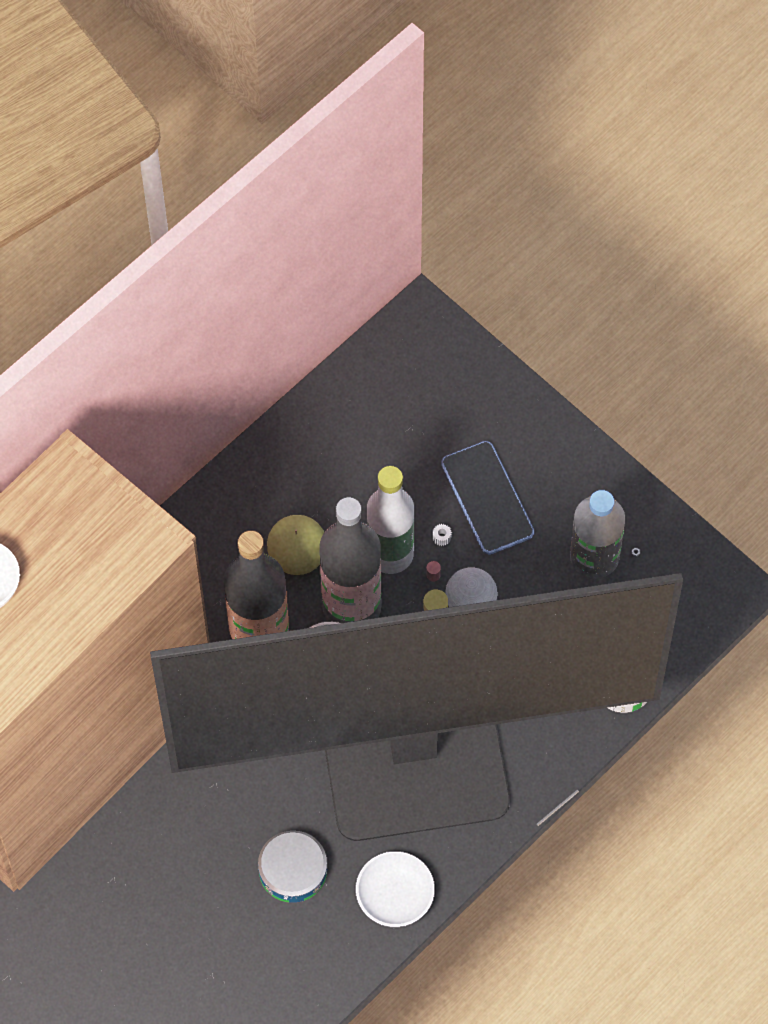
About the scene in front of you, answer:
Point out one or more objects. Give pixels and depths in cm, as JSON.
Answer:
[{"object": "bottle", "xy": [255, 591], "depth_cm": 405.0}, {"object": "monitor", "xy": [416, 695], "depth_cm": 393.9}]

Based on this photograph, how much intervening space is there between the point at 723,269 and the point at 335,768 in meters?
1.380

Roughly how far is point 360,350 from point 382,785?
24.44 inches

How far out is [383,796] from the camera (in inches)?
163.51

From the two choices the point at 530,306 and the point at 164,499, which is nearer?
the point at 164,499

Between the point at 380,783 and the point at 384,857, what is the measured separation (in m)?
0.102

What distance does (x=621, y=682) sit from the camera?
4007 millimetres

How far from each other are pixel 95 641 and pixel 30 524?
164mm

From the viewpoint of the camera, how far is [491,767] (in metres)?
4.169

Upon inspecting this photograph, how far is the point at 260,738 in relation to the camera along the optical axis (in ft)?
13.078

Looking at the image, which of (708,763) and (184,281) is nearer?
(184,281)

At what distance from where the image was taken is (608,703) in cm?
406.6

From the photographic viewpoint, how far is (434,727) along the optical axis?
13.274ft

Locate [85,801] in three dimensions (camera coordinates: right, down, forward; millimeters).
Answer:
(-369, 358, 4094)

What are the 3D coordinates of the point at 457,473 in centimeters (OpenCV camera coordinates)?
(9.6, -5.0, 434.1)

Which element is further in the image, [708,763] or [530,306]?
[530,306]

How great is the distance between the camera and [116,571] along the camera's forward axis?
12.398 ft

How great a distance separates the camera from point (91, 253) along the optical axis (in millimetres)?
5213
